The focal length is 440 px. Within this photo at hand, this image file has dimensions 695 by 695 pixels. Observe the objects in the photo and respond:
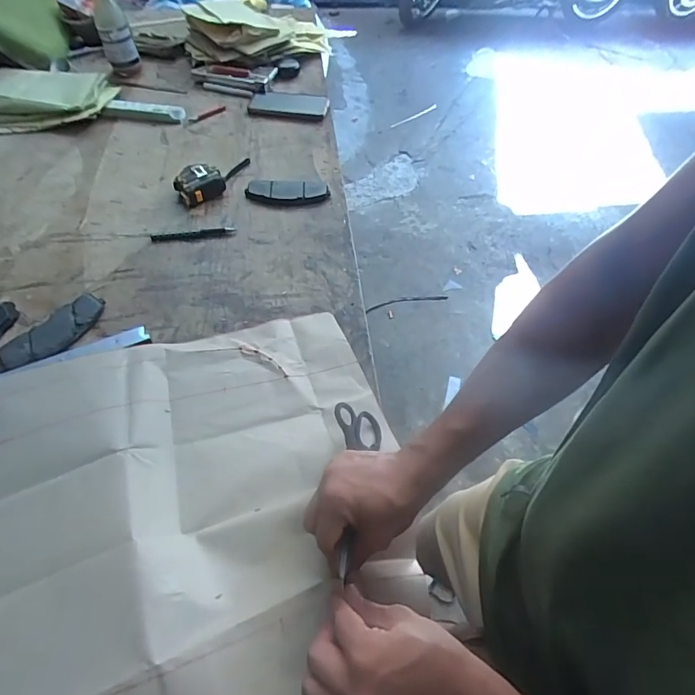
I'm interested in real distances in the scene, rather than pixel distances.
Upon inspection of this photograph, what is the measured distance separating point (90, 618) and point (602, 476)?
0.433m

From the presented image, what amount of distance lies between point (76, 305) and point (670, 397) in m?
0.689

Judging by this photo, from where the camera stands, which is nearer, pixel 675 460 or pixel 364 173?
pixel 675 460

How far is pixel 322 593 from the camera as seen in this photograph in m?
0.409

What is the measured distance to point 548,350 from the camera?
37.2 cm

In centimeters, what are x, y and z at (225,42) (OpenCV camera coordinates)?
(-29.1, -72.5, 105.2)

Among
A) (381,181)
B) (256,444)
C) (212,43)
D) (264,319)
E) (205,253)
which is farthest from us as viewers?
(381,181)

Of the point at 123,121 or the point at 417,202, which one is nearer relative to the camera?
the point at 123,121

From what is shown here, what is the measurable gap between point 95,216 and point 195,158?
226 millimetres

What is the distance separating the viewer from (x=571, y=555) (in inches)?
11.48

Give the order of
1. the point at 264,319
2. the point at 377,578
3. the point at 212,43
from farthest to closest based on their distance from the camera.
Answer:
the point at 212,43
the point at 264,319
the point at 377,578

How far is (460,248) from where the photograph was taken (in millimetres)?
2059

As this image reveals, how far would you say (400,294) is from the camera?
6.157ft

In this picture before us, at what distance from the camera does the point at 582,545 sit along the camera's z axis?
0.283 m

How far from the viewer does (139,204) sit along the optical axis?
0.794 meters

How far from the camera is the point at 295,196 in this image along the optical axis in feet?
2.602

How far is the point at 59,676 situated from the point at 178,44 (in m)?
1.319

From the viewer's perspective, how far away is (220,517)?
468mm

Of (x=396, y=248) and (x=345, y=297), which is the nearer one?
(x=345, y=297)

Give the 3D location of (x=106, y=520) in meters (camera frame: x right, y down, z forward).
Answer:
(-0.240, 0.173, 0.440)

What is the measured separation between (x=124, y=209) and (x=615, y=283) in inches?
30.32

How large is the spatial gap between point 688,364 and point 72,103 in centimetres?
115.7

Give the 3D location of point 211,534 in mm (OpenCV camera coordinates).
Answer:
(-141, 192, 456)
